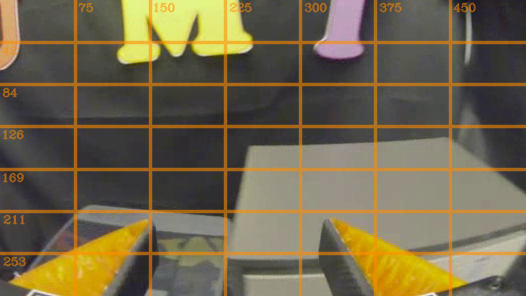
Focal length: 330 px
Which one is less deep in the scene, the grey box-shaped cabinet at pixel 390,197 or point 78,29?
grey box-shaped cabinet at pixel 390,197
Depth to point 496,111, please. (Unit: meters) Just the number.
0.670
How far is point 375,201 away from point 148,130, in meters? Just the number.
0.680
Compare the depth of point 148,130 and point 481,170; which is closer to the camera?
point 481,170
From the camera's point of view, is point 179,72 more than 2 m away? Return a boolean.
false
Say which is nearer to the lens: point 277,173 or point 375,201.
point 375,201
